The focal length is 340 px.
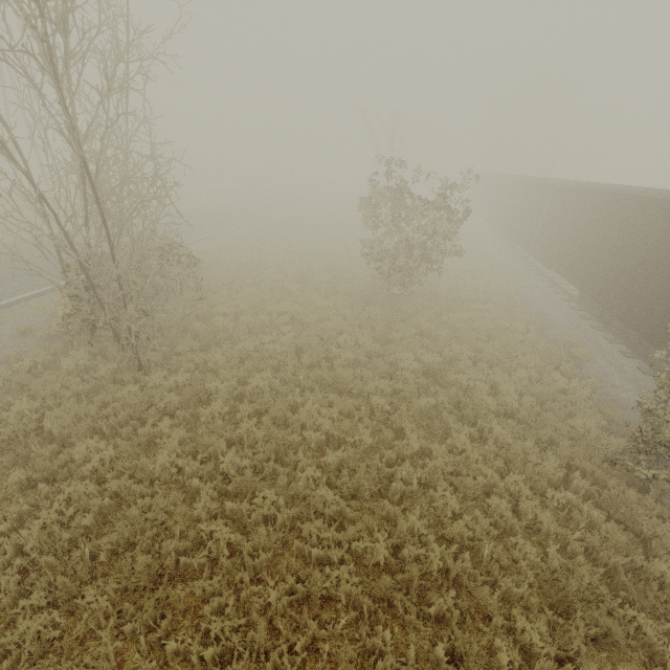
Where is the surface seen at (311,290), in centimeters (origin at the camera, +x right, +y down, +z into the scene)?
(-105, -199, 1499)

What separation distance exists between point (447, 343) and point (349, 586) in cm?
830

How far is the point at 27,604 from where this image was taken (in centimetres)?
434

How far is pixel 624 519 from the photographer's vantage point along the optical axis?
6352 millimetres

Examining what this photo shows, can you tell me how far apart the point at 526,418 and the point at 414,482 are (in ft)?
13.8

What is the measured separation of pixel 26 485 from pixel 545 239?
70.5ft

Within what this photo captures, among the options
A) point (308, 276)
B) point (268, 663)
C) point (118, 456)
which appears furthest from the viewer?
point (308, 276)

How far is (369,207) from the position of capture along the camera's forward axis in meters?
13.9

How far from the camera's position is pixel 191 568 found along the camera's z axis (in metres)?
5.11

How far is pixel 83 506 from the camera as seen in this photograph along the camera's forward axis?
18.4 feet

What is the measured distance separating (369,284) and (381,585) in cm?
1315

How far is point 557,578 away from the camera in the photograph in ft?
17.9

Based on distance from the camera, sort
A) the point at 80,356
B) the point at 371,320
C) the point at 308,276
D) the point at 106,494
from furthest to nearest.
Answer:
the point at 308,276
the point at 371,320
the point at 80,356
the point at 106,494

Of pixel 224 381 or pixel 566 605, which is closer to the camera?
pixel 566 605

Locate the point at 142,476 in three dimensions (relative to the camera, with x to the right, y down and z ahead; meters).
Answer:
(-3.56, 2.63, 6.21)

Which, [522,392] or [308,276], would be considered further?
[308,276]

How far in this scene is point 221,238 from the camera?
73.0 feet

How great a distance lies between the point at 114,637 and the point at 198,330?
8096 millimetres

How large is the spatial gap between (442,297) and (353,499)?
38.6ft

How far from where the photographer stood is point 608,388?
382 inches

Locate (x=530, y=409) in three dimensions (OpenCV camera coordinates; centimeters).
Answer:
(523, 201, 898)

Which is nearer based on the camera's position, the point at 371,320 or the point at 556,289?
the point at 371,320
